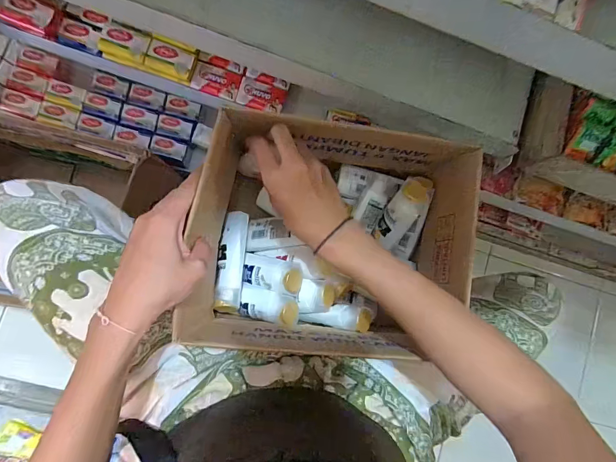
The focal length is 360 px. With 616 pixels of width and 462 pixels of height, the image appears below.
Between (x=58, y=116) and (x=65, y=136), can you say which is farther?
(x=58, y=116)

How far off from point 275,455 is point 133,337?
160 mm

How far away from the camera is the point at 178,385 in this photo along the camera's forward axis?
0.397m

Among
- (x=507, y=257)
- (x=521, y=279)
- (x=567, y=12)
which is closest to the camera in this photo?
(x=567, y=12)

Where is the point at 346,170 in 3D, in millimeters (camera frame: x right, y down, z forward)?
(54, -82, 487)

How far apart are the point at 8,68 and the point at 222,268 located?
2.619ft

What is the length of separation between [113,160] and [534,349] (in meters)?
0.833

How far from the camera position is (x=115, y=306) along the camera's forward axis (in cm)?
28.9

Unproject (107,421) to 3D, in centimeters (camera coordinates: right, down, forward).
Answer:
(-15.6, 14.9, 28.7)

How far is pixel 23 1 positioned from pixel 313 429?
2.596 ft

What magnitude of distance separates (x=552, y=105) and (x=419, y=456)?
1.654ft

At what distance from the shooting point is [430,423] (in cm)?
43.7

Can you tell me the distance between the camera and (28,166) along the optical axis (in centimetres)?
85.2

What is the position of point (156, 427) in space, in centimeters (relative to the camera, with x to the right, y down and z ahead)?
(-15.8, 20.7, 38.5)

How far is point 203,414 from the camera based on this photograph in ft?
1.217

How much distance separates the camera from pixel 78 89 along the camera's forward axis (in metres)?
0.822

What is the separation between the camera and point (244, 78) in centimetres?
65.8

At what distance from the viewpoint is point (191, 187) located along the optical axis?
0.337 m

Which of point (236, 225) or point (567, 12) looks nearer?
point (567, 12)

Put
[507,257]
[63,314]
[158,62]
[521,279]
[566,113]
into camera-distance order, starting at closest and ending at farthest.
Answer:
[63,314], [566,113], [521,279], [158,62], [507,257]

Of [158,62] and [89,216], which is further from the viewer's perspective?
[158,62]

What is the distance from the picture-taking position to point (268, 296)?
0.446 metres

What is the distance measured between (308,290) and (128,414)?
0.241m
